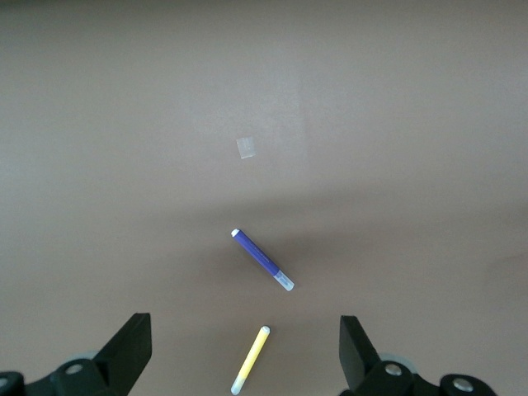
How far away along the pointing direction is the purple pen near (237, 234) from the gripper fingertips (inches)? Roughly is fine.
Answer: approximately 13in
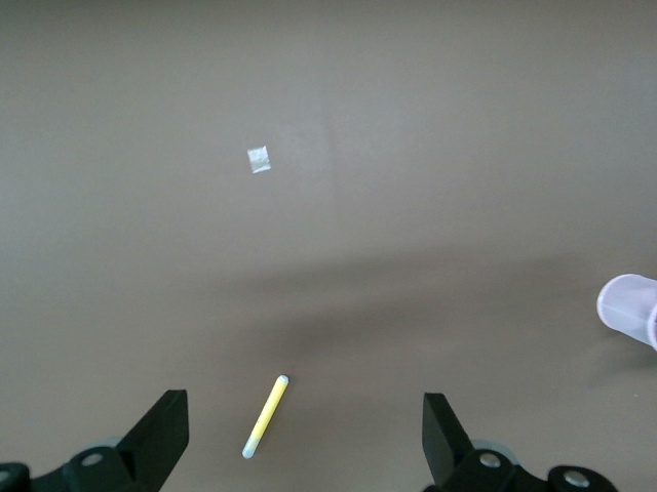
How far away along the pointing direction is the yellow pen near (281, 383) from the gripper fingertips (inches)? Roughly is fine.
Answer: approximately 15in
